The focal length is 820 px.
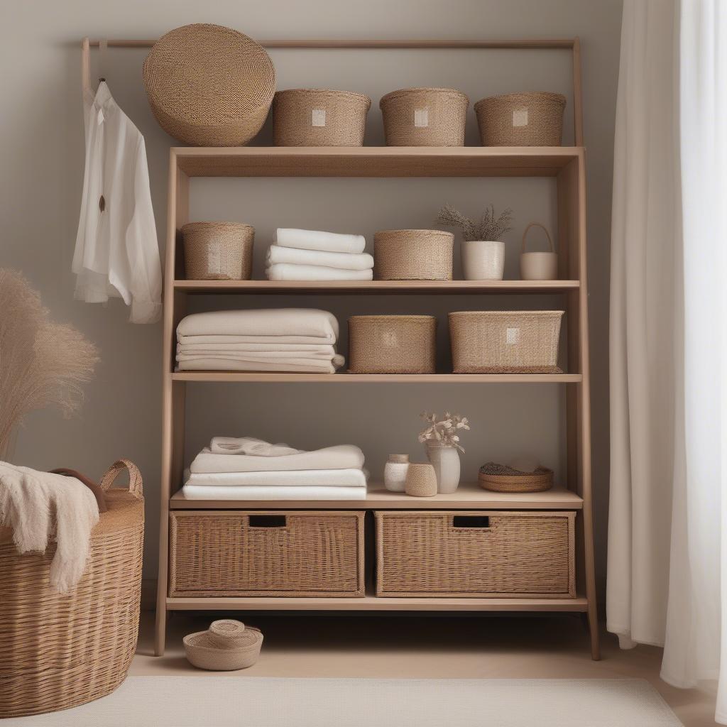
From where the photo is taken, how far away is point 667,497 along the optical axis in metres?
2.37

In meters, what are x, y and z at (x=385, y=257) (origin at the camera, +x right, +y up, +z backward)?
(0.07, 0.35, -2.70)

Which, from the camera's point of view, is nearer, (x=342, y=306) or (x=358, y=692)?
(x=358, y=692)

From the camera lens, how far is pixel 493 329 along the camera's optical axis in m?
2.65

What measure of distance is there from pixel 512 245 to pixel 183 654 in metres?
1.81

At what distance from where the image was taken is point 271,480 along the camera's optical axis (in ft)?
8.44

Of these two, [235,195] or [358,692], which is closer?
[358,692]

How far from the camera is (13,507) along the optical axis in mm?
1979

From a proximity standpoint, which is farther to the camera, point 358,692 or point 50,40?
point 50,40

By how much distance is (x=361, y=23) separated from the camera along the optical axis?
9.94 feet

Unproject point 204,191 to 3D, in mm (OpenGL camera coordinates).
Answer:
(-592, 639, -3029)

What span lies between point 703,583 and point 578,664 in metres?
0.62

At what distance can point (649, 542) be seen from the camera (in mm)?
2371

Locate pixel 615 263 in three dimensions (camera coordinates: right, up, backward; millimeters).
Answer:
(781, 312, -2531)

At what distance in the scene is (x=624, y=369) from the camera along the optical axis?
2510 mm

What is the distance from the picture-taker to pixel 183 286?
2627 millimetres

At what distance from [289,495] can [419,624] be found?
739mm

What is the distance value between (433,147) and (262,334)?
84 cm

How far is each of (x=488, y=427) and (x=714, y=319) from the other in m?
1.10

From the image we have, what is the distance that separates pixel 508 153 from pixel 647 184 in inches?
18.4

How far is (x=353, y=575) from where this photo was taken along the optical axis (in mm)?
2576
